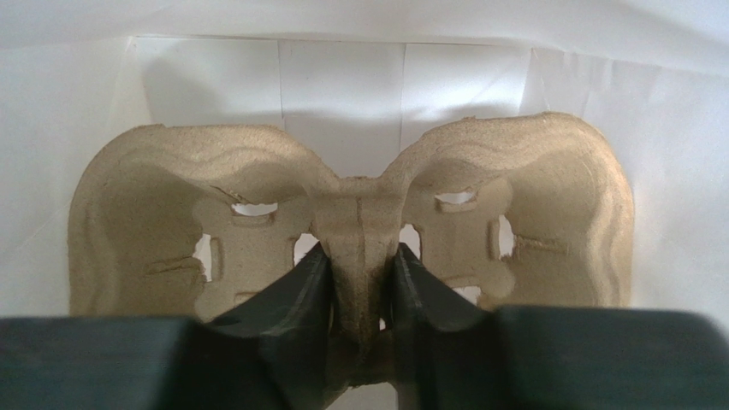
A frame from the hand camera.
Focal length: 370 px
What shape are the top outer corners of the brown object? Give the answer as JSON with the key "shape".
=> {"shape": "rounded"}
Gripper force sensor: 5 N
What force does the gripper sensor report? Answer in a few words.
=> 5 N
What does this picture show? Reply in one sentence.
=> A dark two-fingered gripper is at the middle divider of a brown molded-pulp carrier with two hollows, which sits among white surfaces.
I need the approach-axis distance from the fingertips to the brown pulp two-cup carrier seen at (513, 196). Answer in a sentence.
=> The brown pulp two-cup carrier seen at (513, 196) lies ahead of the gripper tips, along the gripper axis, by 1.0in.
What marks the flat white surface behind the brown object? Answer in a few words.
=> Thin straight vertical lines
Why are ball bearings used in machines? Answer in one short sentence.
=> They reduce friction between moving parts.
